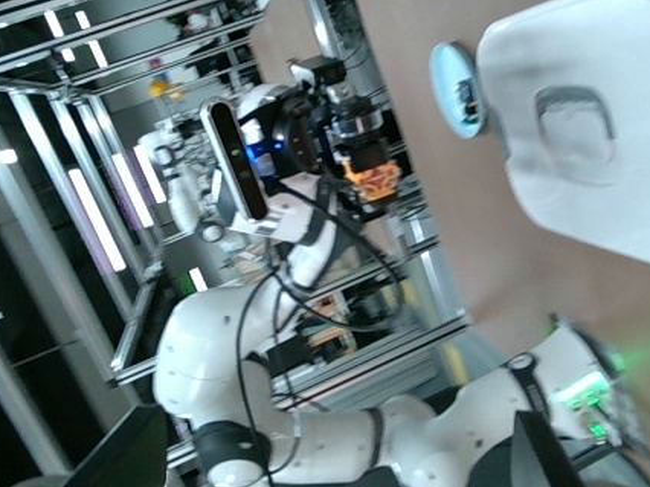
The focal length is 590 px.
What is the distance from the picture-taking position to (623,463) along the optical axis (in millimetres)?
1025

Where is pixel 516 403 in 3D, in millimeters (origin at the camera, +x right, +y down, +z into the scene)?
(323, 271, 986)

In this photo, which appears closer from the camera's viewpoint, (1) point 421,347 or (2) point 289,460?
(2) point 289,460

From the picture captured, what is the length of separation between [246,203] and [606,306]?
66.6 cm

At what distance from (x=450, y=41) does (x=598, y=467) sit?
33.47 inches

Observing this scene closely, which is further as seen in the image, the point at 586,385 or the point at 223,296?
the point at 586,385

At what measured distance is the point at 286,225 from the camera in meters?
0.52

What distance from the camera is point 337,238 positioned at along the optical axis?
1.768 feet

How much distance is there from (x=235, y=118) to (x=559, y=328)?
818 mm

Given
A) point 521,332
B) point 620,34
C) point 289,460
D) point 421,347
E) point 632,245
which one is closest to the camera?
point 620,34

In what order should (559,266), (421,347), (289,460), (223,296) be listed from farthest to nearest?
1. (421,347)
2. (559,266)
3. (289,460)
4. (223,296)

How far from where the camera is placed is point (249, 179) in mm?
473

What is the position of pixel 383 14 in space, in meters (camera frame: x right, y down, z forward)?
(0.136, -0.534, 1.342)

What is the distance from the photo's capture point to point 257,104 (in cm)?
48.7

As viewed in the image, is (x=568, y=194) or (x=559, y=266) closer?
(x=568, y=194)

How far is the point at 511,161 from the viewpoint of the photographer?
655mm

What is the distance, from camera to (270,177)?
1.582ft

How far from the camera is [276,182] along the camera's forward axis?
483 mm

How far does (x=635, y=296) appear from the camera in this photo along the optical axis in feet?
2.64

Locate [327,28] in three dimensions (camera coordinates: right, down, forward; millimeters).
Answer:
(8, -804, 2172)

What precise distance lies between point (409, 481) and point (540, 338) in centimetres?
45.1

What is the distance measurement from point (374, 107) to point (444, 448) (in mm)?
678

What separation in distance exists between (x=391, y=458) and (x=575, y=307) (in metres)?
0.41
